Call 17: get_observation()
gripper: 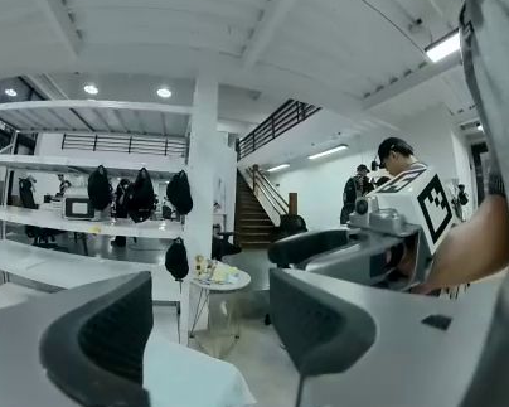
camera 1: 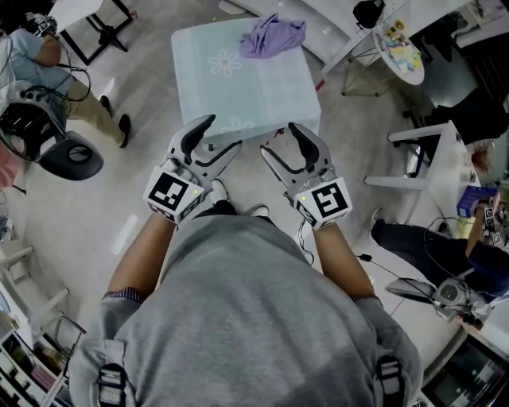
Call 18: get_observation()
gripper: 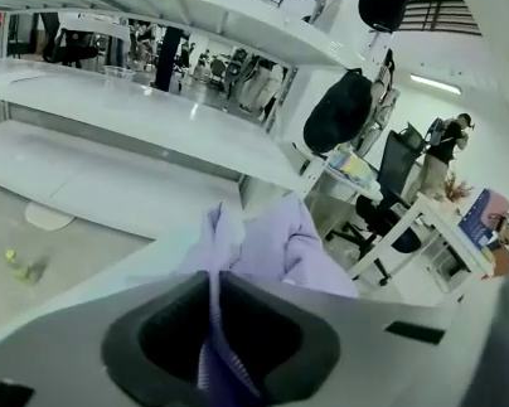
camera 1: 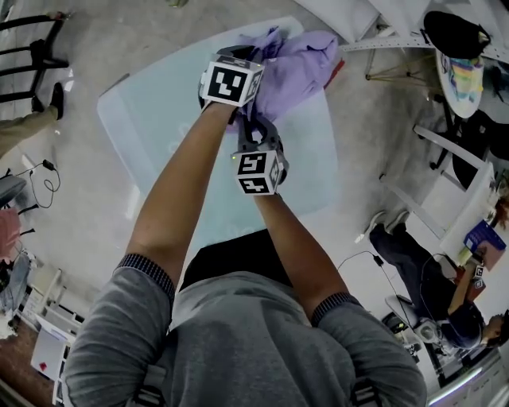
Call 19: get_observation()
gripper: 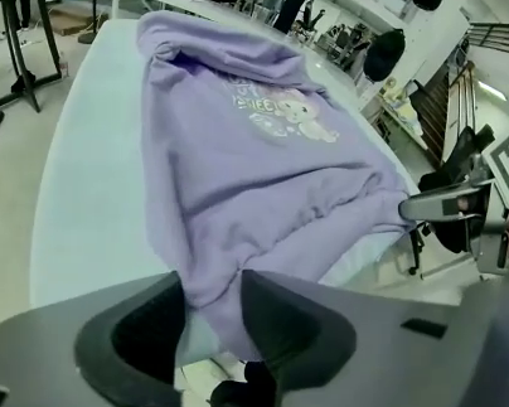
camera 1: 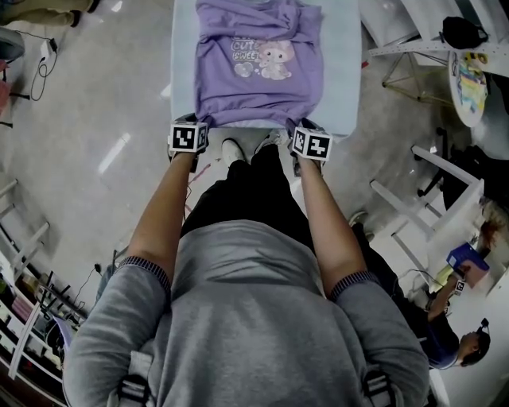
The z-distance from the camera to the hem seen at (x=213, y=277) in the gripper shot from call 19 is 0.12 m.
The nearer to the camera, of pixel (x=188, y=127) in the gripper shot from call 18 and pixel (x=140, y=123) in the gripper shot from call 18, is pixel (x=140, y=123) in the gripper shot from call 18.
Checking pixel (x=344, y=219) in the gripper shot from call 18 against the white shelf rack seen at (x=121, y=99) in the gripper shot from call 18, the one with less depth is the white shelf rack seen at (x=121, y=99) in the gripper shot from call 18.
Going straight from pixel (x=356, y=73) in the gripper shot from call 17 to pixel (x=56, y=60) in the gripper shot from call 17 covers 3.59 m.
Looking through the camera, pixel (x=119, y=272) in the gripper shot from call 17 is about 1.20 m away.
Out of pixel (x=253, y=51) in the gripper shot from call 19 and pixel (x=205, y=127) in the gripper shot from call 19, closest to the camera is pixel (x=205, y=127) in the gripper shot from call 19.
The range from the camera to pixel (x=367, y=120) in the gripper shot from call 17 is 2.90 m.
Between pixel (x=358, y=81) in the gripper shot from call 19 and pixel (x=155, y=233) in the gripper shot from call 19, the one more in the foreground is pixel (x=155, y=233) in the gripper shot from call 19.
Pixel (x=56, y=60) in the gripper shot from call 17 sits 0.97 m from the camera.
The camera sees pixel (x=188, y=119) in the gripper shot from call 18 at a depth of 0.65 m.
